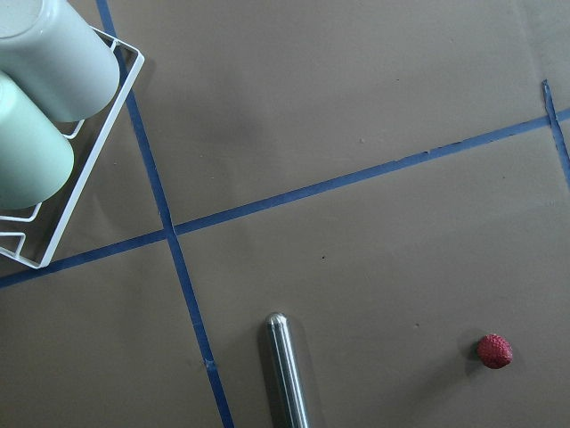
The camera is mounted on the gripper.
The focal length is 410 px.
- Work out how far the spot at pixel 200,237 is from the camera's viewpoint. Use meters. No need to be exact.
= 0.40
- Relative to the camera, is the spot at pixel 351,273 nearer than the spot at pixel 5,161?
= nope
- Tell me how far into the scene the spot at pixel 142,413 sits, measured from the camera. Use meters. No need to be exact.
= 0.40
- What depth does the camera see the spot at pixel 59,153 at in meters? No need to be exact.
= 0.30
